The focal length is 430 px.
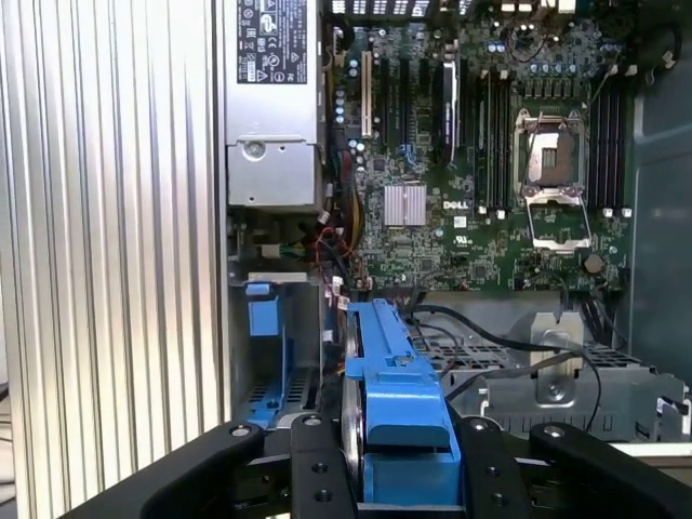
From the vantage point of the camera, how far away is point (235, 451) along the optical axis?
9.6cm

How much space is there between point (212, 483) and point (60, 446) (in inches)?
20.80

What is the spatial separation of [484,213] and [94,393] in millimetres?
487

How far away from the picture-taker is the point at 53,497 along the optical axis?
49.6 centimetres

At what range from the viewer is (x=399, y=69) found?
451 mm

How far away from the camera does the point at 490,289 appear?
1.539ft

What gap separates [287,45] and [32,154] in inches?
13.92

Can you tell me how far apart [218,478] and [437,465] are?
4.8 cm

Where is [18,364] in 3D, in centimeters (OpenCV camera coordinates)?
(-38.0, 11.6, 49.3)

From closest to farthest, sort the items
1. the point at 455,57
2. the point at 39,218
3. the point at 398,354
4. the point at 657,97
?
the point at 398,354 → the point at 455,57 → the point at 657,97 → the point at 39,218

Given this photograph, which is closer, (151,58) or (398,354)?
(398,354)

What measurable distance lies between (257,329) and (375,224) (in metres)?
0.19

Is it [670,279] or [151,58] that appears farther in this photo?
[151,58]

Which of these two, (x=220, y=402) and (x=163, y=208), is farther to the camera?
(x=163, y=208)

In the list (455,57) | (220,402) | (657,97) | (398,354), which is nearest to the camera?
(398,354)

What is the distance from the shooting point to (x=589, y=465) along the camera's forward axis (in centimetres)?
9.1

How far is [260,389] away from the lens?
392 millimetres

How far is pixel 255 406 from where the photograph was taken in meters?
0.36

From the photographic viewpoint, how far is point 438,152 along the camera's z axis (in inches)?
17.78

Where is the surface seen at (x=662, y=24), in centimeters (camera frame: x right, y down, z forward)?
(31.2, -23.8, 41.8)

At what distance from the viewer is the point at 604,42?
17.77 inches

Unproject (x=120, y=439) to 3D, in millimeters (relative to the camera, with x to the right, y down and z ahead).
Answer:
(-261, 202, 492)

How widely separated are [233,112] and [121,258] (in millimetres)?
270
